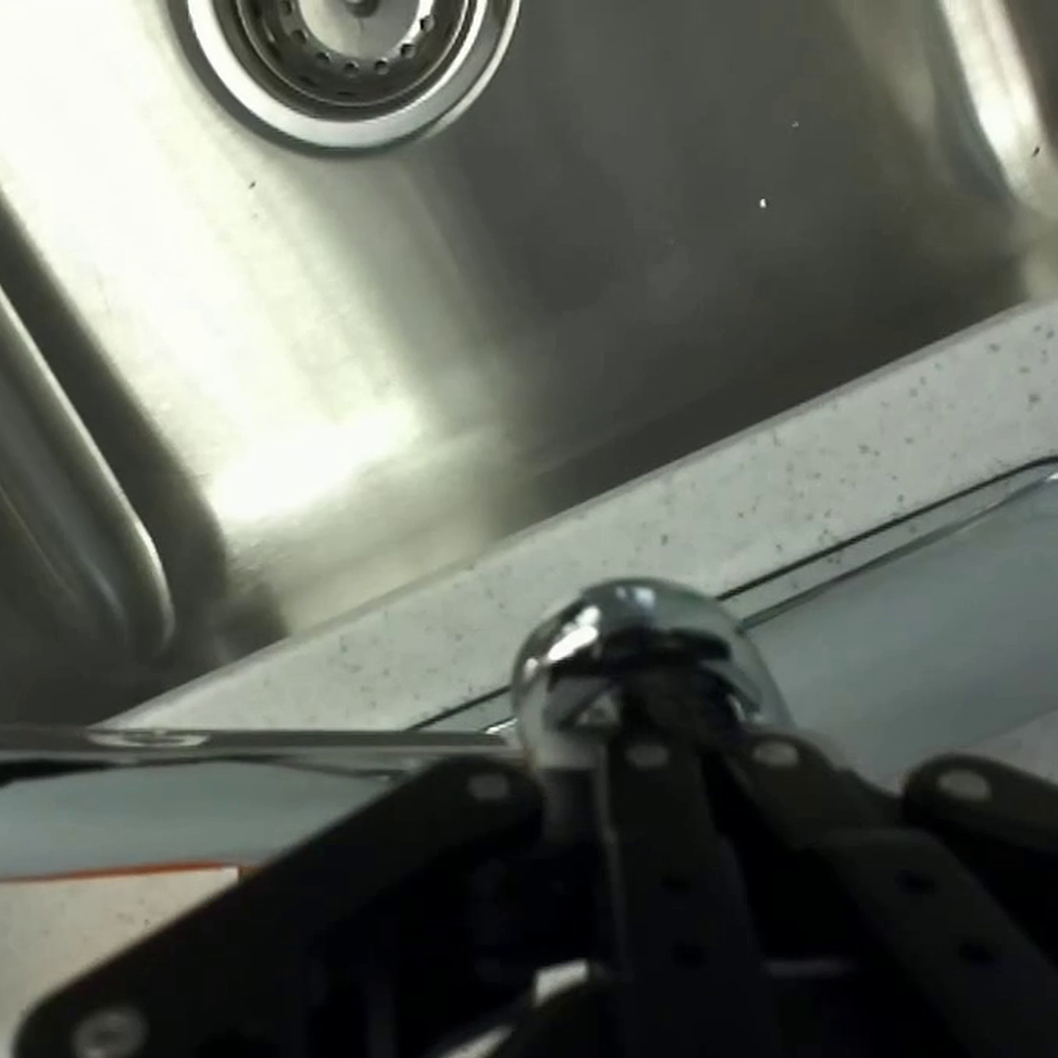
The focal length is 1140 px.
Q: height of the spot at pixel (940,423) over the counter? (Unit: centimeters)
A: 0.0 centimetres
